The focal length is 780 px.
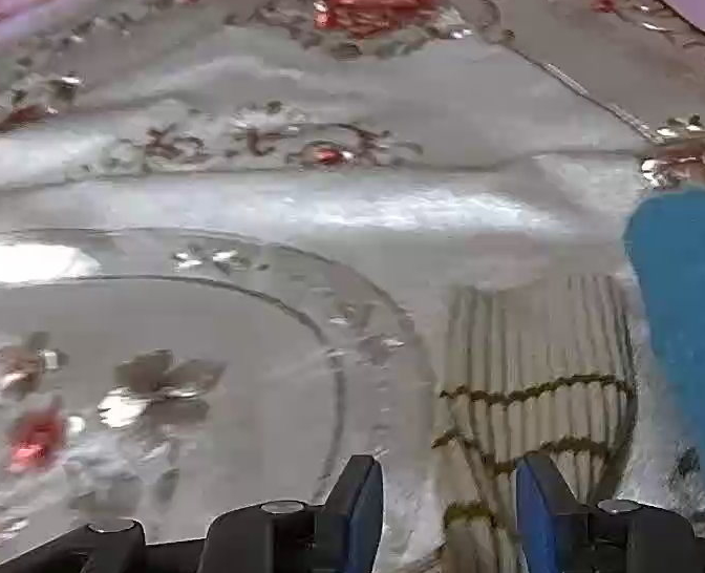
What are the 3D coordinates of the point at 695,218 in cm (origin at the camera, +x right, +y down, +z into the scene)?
(10.8, -2.2, 23.2)

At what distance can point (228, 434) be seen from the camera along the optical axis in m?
0.27

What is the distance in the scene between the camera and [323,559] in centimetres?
9.1

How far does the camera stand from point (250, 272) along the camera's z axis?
13.40 inches

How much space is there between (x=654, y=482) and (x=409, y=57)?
321 mm

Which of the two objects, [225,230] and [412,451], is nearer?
[412,451]

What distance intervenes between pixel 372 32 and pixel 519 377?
0.32 m

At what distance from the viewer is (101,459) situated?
0.28 metres

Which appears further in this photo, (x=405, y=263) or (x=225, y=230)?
(x=225, y=230)

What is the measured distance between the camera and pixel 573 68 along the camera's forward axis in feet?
1.36

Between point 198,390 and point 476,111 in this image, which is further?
point 476,111

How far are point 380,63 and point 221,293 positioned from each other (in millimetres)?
200

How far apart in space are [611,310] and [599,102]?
6.40 inches

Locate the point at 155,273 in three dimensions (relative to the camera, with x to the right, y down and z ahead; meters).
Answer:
(-0.091, -0.006, 0.355)

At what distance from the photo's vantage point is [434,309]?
0.974ft

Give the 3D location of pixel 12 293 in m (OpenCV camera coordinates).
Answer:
(-0.172, 0.003, 0.371)

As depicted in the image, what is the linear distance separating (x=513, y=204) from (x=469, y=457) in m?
0.16

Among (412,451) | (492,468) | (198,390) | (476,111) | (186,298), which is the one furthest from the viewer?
(476,111)

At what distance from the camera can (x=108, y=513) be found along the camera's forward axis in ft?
0.85

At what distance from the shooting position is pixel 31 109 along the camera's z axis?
0.52 m

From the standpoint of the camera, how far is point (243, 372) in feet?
0.97

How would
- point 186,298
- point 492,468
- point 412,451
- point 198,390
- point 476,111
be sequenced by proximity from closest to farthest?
point 492,468 < point 412,451 < point 198,390 < point 186,298 < point 476,111

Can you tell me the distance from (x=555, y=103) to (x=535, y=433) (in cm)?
23.0
